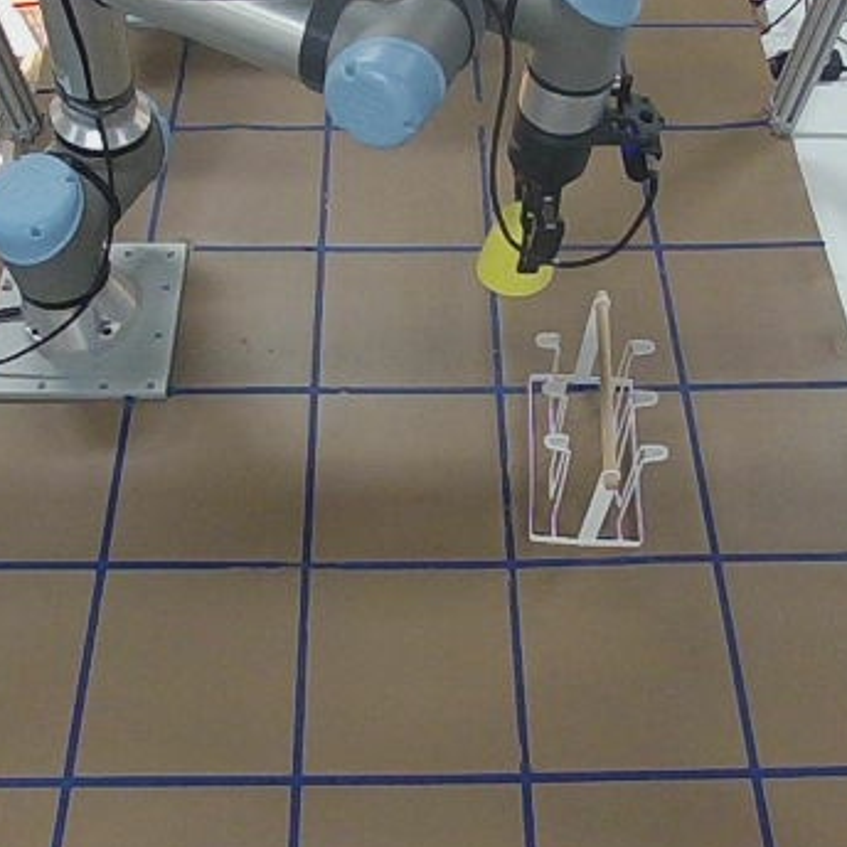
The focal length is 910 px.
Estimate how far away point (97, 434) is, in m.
1.15
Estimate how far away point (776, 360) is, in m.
1.20
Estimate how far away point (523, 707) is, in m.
0.98
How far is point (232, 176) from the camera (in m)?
1.36
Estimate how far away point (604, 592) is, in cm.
104.2
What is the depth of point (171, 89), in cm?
146.1
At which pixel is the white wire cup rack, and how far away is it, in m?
(582, 422), 1.146 m
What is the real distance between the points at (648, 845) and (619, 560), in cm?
30.6
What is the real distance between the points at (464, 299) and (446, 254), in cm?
8.4
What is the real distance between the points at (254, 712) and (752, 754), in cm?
52.8
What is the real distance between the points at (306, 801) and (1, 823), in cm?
31.1
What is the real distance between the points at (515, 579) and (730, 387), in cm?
39.4
